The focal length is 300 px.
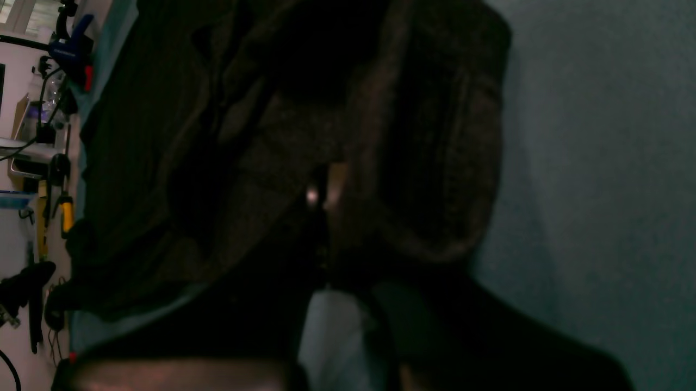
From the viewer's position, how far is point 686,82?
0.214ft

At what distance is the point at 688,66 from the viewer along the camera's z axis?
0.214 ft

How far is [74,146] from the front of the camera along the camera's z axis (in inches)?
23.75

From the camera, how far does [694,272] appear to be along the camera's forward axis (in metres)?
0.063

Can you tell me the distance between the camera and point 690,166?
6.4 centimetres

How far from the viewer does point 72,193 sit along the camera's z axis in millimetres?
586

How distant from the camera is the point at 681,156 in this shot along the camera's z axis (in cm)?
6.5
